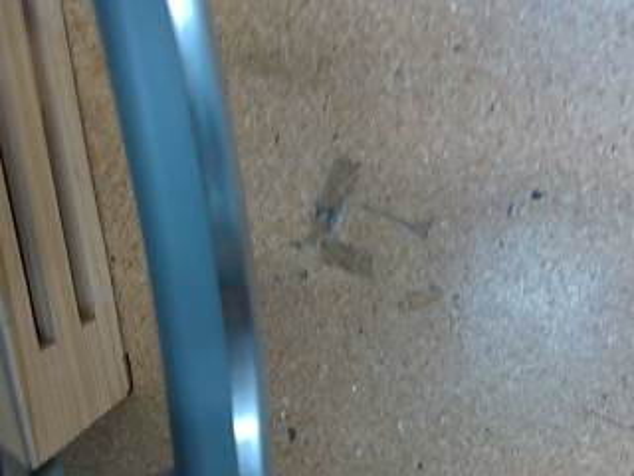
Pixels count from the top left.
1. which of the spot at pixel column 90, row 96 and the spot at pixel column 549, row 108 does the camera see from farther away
spot at pixel column 90, row 96
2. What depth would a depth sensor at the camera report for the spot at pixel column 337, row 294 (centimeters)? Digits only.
25.7
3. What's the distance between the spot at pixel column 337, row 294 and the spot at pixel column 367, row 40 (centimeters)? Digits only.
10.3
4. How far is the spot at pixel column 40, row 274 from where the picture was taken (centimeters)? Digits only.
24.6
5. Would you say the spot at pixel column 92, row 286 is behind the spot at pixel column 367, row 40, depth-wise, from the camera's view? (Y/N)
Y
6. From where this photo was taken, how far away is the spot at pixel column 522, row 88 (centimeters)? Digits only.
21.7
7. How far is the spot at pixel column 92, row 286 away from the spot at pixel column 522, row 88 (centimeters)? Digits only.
19.9
